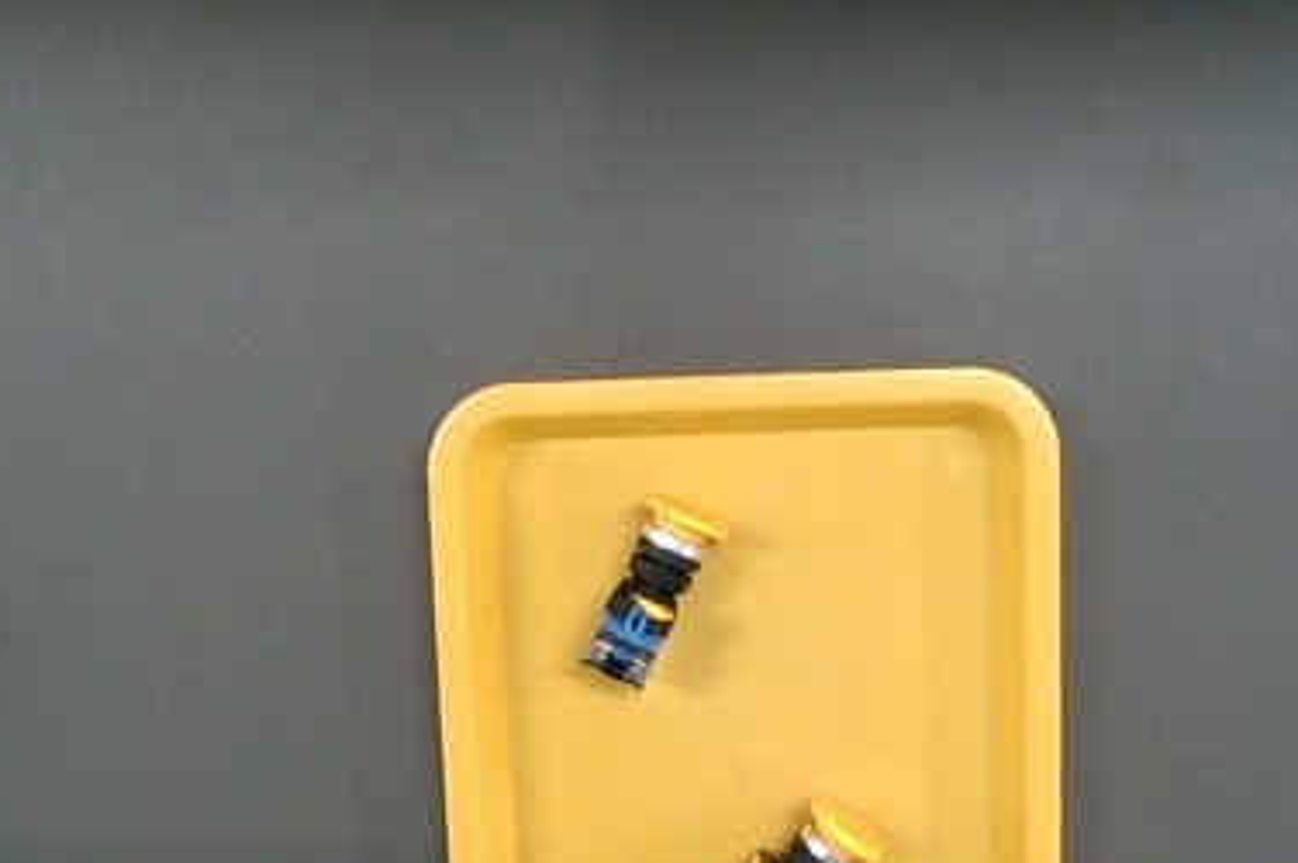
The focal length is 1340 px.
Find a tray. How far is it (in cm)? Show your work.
Location: (864, 647)
Opposite edges: (447, 750), (1058, 750)
Span in the image = 1058 - 447 = 611 px
Real span: about 26.4 cm
Depth = focal length * real span / span in the image = 1340 * 26.4 / 611 = 57.9 cm
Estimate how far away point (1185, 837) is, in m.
0.595
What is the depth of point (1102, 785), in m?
0.595
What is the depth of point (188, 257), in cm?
59.9
